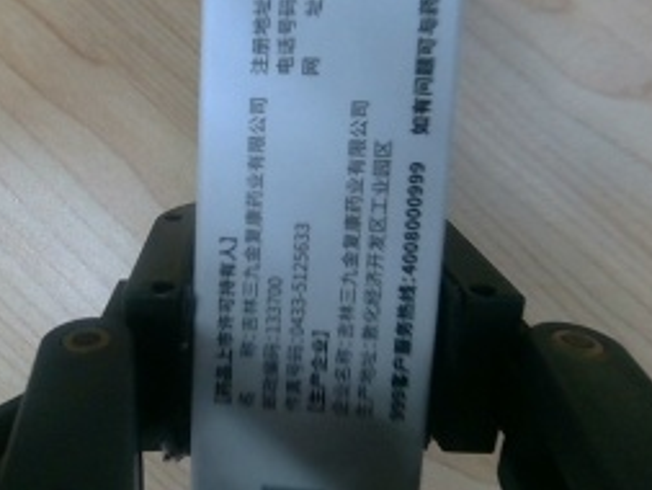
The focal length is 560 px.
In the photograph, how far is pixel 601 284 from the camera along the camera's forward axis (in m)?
0.18

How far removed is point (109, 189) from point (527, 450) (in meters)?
0.12

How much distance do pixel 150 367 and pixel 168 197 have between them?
8.7cm

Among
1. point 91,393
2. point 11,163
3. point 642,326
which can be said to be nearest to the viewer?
point 91,393

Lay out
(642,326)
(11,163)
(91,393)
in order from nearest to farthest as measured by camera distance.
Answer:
(91,393)
(11,163)
(642,326)

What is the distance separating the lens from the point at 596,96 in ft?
0.54

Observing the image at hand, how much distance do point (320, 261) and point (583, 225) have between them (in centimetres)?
13.4

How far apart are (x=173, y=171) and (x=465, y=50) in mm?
87

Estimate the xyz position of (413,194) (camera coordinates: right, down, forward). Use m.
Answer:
(0.009, -0.005, 0.059)

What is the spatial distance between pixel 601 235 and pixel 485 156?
41 mm

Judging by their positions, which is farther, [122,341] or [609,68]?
[609,68]

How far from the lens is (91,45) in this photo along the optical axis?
14.4cm

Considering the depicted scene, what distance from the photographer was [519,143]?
0.541ft

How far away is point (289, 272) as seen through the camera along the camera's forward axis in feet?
0.20

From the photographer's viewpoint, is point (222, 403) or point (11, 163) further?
point (11, 163)

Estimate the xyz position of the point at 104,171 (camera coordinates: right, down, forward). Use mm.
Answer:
(-63, -21, 150)

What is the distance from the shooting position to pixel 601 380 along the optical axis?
6.9 cm

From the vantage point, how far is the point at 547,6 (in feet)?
0.52

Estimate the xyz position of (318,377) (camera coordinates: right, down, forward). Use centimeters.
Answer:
(-0.1, 1.4, 6.1)

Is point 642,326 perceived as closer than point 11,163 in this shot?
No

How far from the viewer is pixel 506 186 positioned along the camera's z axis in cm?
16.7

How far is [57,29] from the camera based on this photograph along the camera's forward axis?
142 millimetres

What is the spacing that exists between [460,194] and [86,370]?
0.408ft
